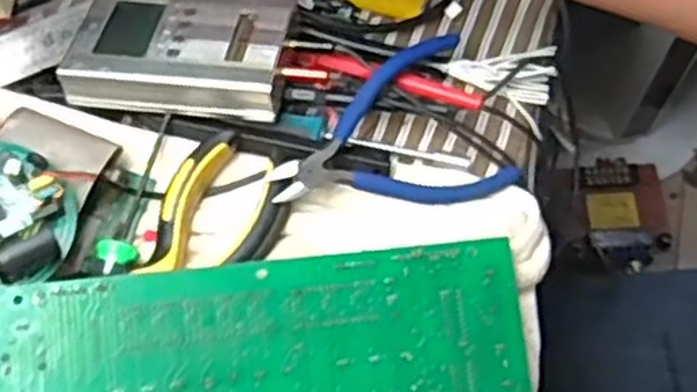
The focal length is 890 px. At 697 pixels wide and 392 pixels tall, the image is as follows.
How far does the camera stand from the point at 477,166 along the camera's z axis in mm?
448

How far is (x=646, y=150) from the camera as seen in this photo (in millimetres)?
1148

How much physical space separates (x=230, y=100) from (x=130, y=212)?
0.075 meters

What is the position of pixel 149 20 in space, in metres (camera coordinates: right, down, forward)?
(-0.099, -0.087, 0.441)

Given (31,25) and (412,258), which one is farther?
(31,25)

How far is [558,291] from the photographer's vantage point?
1.836 feet

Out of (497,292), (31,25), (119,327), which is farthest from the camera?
(31,25)

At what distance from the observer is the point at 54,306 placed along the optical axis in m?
0.356

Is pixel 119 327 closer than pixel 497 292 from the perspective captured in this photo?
Yes

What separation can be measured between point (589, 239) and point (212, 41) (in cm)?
69.7

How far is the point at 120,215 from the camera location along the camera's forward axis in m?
0.436

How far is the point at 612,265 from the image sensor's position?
1.034 metres

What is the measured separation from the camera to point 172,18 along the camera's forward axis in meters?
0.439

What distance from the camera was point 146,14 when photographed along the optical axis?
1.458 ft

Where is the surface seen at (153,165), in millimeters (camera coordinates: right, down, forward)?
(-96, -15, 440)

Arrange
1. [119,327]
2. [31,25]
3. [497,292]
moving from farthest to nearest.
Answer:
[31,25] → [497,292] → [119,327]

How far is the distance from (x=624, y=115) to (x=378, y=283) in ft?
2.731

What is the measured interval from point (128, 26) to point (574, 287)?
1.022ft

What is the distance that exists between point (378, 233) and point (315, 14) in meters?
0.123

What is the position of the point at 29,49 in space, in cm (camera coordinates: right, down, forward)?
(-16.7, -7.7, 46.8)

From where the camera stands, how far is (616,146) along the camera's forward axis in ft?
3.756

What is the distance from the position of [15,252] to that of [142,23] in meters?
0.133

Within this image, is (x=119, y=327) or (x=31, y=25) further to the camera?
(x=31, y=25)
